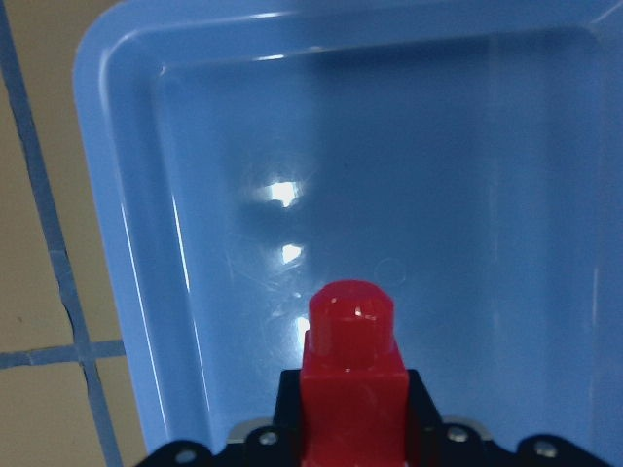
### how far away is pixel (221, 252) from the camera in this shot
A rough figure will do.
23 cm

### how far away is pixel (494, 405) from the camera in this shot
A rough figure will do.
25 cm

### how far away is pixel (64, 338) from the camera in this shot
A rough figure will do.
24 cm

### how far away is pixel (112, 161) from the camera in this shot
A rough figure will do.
19 cm

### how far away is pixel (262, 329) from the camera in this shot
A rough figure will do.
24 cm

